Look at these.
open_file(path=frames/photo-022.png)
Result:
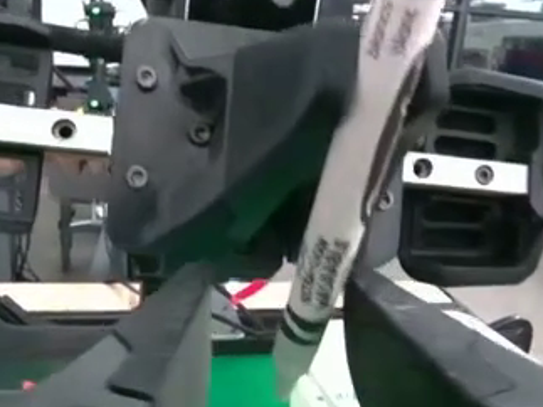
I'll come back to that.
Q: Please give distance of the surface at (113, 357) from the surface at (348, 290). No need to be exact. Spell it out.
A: Five centimetres.
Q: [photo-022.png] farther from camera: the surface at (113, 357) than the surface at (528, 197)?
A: No.
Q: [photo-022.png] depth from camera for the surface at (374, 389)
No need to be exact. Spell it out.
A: Nine centimetres.
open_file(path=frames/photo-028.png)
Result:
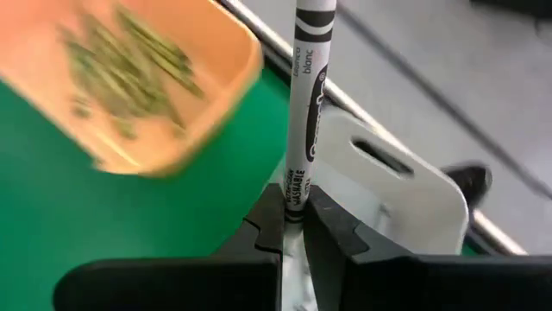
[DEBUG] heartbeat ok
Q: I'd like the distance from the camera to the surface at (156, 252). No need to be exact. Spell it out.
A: Twenty-three centimetres.
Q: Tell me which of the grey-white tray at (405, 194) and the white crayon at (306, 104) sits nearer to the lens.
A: The white crayon.
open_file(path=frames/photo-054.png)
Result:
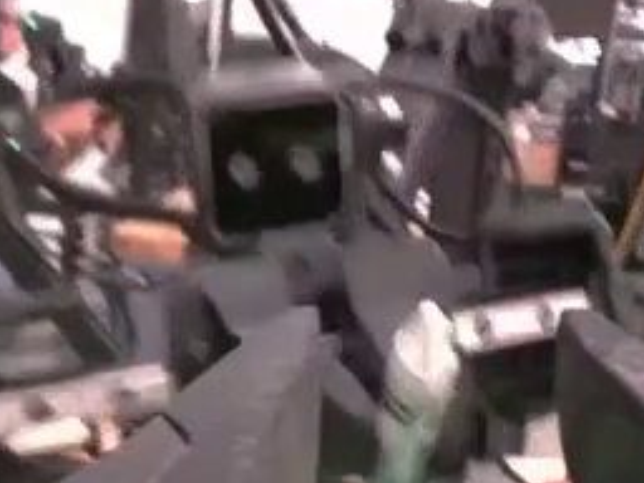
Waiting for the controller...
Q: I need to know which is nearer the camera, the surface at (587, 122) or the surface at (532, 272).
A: The surface at (532, 272).
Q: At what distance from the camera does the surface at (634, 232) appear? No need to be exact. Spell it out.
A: Four hundred seven centimetres.
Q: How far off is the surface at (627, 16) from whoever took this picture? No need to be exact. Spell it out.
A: Four hundred forty-one centimetres.
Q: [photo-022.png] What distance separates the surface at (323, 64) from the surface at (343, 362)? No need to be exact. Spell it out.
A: Forty-five centimetres.
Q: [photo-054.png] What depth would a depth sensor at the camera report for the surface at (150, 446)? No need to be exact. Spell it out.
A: Seven centimetres.
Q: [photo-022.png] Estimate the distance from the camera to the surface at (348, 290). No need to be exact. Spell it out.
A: Ten centimetres.
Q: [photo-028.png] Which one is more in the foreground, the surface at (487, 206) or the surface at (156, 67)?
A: The surface at (156, 67).
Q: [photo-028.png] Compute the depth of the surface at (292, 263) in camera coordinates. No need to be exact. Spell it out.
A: Twenty-four centimetres.
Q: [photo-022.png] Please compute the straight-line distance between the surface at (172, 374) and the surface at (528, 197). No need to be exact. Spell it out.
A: Fourteen centimetres.
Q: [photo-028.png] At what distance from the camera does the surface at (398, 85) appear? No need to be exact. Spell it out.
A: One hundred twenty centimetres.
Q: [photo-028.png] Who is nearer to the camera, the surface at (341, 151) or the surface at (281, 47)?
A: The surface at (341, 151).
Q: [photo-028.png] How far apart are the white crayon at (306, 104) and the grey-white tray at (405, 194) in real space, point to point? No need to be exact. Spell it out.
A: Twenty-one centimetres.
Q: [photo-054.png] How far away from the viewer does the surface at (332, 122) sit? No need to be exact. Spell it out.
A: Twenty-four centimetres.
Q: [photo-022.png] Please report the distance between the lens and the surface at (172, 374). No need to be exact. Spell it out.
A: Six centimetres.
